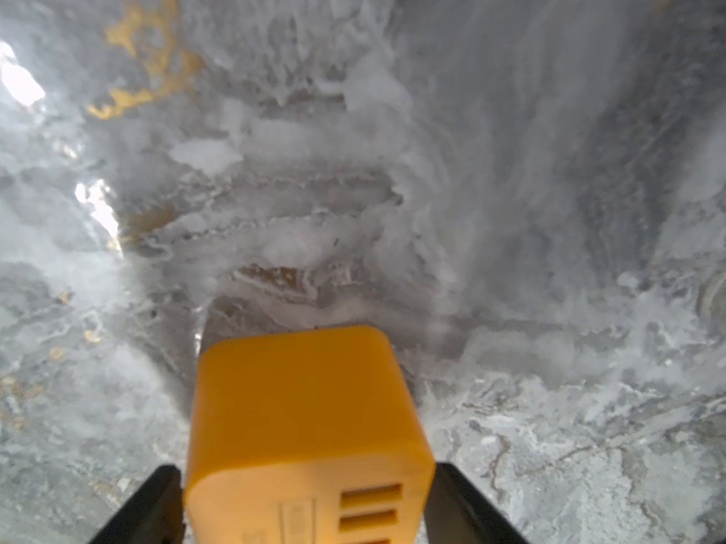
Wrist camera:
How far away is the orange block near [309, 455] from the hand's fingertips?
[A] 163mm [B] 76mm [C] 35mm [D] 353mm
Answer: [C] 35mm
